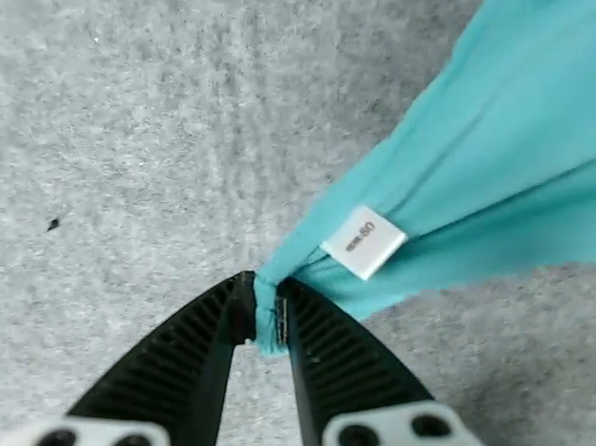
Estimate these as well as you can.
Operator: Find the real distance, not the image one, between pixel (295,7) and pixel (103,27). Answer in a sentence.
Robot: I get 7.3cm.
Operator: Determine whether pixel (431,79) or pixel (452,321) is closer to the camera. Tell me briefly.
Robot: Going with pixel (431,79).
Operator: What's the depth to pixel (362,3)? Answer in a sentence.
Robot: It's 16.5cm away.
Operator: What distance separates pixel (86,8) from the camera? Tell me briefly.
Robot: 16.5cm, roughly.
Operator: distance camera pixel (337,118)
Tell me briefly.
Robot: Depth: 18.0cm.
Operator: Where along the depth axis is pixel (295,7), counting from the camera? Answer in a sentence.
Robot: It's roughly 16.6cm from the lens.
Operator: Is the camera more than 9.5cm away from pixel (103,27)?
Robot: Yes
